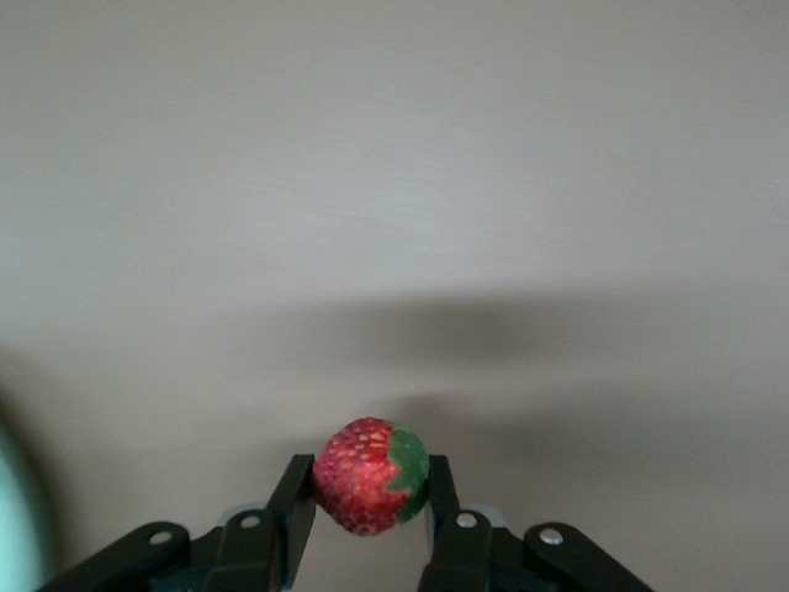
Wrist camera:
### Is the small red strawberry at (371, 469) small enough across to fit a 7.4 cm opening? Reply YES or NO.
YES

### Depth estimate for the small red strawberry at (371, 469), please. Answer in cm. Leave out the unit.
13.2

